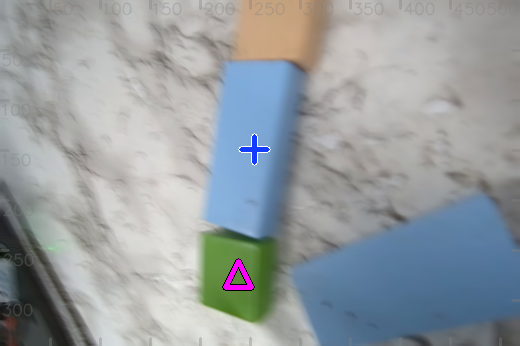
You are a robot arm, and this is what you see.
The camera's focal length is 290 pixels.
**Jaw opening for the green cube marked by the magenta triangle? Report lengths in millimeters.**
32 millimetres.

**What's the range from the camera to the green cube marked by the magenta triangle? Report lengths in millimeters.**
116 millimetres.

